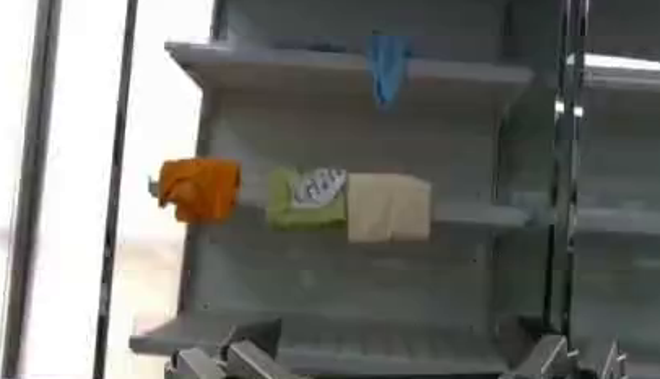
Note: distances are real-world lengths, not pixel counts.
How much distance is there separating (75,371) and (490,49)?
1750 millimetres

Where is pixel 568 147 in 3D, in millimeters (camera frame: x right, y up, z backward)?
(494, 88, -1081)

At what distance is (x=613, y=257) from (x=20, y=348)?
6.536 feet

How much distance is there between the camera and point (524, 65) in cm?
127.4

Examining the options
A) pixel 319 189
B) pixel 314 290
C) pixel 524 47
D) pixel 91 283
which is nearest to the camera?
pixel 319 189

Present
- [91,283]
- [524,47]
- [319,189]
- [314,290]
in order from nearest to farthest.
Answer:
[319,189] → [524,47] → [314,290] → [91,283]

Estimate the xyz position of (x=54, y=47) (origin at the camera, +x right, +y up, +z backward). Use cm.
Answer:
(-97.3, 49.9, -202.4)

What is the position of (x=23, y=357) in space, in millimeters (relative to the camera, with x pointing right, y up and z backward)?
(-1066, -586, -1944)

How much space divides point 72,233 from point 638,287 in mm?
1858

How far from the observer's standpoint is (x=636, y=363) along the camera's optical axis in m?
1.273

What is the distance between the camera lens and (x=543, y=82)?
119.3 cm

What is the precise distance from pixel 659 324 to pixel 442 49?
41.10 inches

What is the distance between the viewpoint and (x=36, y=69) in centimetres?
202.2

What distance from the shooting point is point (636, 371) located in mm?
1203

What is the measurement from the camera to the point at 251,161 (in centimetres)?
168.4

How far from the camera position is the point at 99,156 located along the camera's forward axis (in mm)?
1960

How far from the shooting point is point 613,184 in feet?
4.987

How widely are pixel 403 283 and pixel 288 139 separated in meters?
0.560

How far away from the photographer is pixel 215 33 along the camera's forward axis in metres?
1.746

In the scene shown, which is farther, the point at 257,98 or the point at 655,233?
the point at 257,98

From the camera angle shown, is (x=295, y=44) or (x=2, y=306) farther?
(x=2, y=306)

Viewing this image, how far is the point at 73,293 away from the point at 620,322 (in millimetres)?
1786
